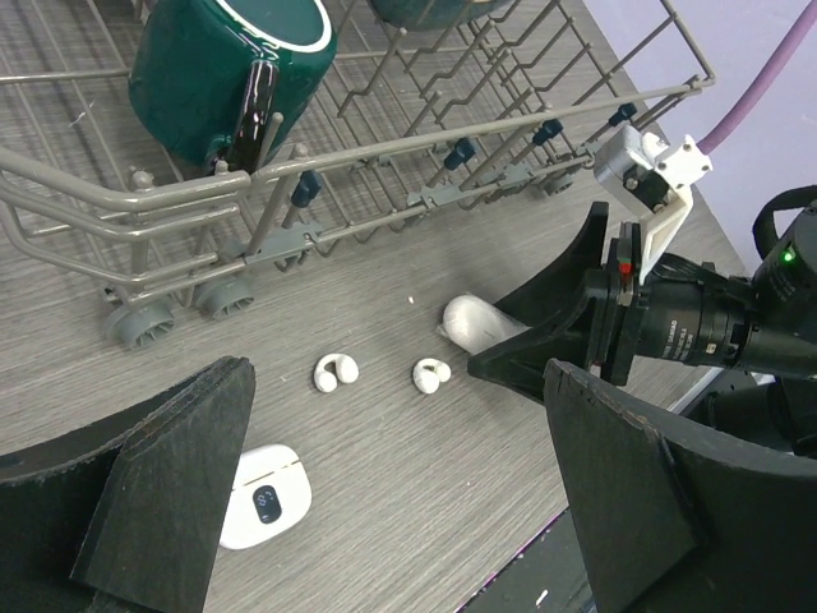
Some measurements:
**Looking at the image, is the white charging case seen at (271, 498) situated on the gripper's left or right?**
left

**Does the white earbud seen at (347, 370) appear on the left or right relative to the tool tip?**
left

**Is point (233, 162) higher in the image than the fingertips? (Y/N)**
Y.

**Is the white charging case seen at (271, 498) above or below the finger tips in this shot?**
Below.

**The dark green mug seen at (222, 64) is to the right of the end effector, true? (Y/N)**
N.

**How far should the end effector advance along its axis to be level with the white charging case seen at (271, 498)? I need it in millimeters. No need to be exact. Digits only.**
7

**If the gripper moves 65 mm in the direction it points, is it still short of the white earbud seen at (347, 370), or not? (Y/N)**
Y.

